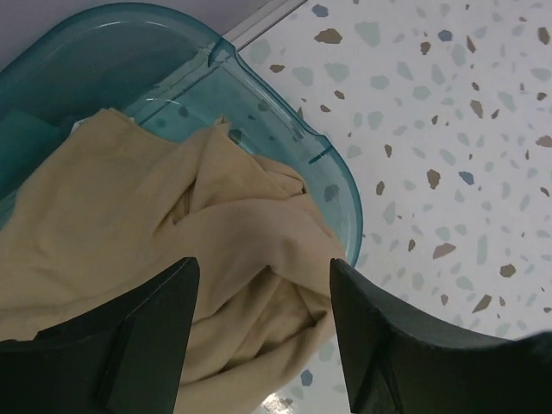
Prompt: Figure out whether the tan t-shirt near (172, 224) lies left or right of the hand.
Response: Left

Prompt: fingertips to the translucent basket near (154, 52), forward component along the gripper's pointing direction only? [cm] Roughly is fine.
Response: Around 16 cm

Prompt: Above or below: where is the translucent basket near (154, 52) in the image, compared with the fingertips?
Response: Above

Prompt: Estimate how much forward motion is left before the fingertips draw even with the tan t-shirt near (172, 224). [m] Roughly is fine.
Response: Around 0.06 m

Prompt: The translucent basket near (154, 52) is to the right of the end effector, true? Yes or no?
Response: No

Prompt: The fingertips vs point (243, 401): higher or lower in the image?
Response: Higher

